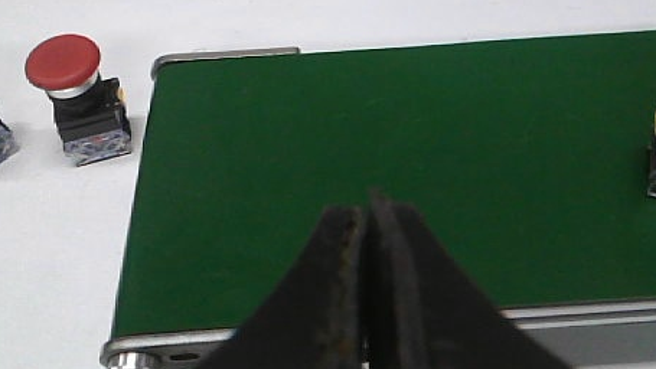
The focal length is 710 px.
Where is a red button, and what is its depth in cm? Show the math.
Pixel: (62, 62)
Edge pixels: (26, 62), (98, 62)
Size in pixels = 98 − 26 = 72 px
True size ≈ 3.7 cm
Distance from the camera = focal length × true size ÷ size in pixels = 710 × 3.7 ÷ 72 = 36.5 cm
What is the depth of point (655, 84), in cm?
36.0
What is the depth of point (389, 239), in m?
0.102
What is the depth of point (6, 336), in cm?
35.3
